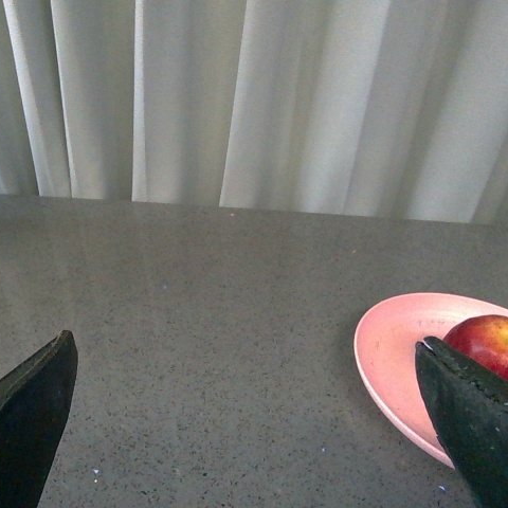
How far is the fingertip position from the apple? About 33.9 cm
